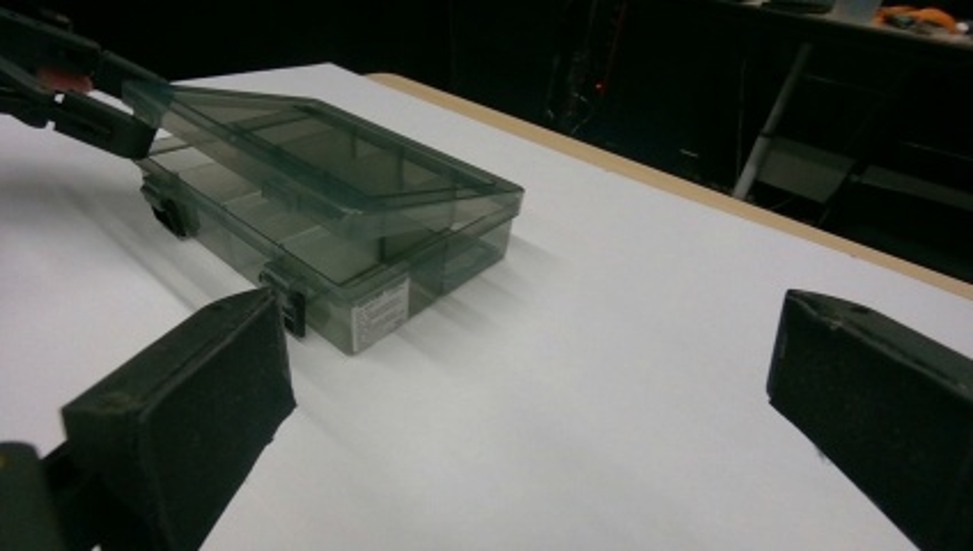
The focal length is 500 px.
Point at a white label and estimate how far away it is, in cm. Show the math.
Position in the image: (379, 315)
Edges: (351, 332), (406, 299)
Size in pixels = sqrt((406 - 351)^2 + (332 - 299)^2) = 64 px
True size ≈ 3.1 cm
Depth = focal length * true size / size in pixels = 500 * 3.1 / 64 = 24.2 cm
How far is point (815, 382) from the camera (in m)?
0.081
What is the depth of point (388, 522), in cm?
17.2
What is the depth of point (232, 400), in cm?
7.0
